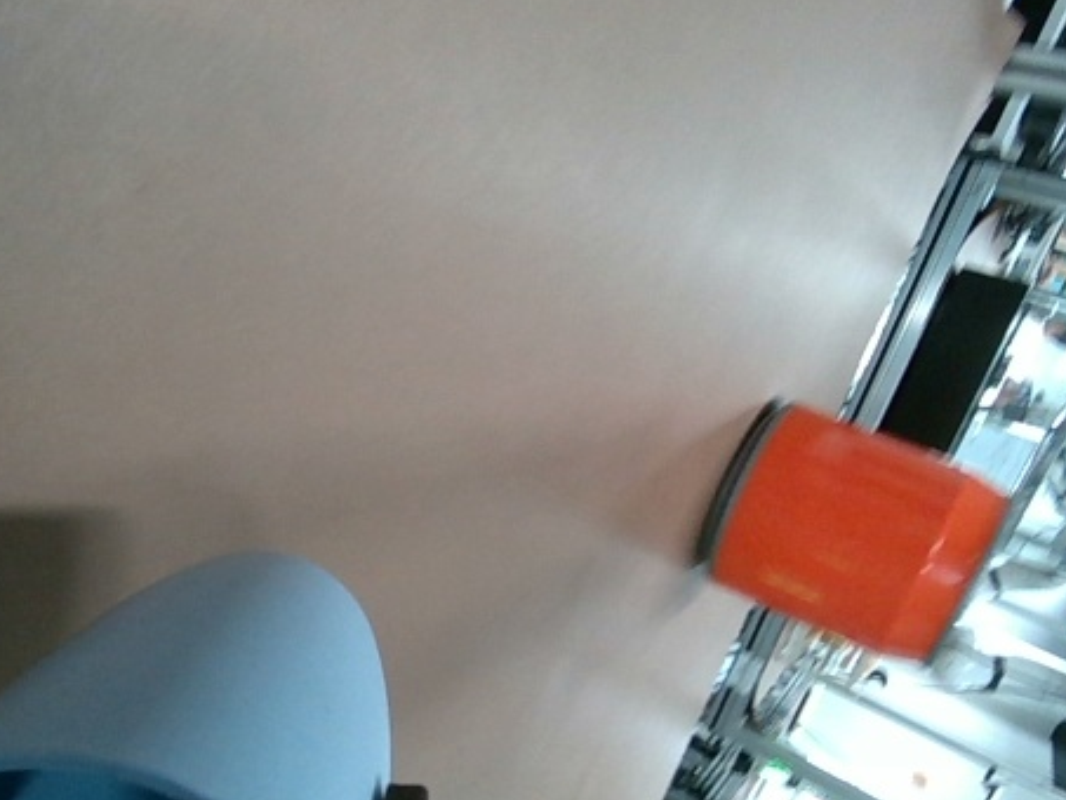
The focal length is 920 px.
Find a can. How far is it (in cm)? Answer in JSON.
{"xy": [855, 530], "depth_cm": 71.9}
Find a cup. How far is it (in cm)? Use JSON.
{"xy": [210, 707], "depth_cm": 12.8}
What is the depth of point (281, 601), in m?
0.178
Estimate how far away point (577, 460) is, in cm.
46.6
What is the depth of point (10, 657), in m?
0.210
